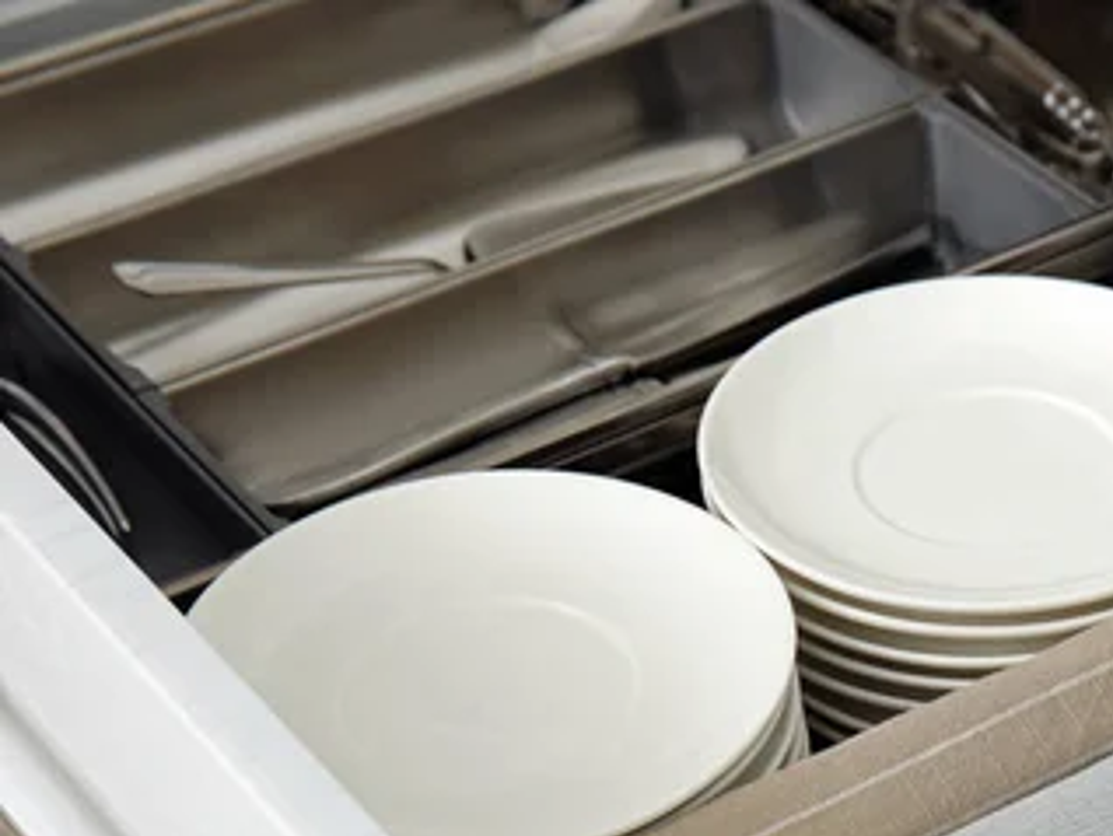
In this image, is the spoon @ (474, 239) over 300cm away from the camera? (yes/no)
No
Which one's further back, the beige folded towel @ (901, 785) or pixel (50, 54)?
pixel (50, 54)
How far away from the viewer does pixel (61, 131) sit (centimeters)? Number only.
130.4
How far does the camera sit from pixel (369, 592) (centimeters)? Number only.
109.4
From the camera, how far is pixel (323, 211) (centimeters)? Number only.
129.5
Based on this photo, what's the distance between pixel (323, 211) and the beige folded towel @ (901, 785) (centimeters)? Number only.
36.2
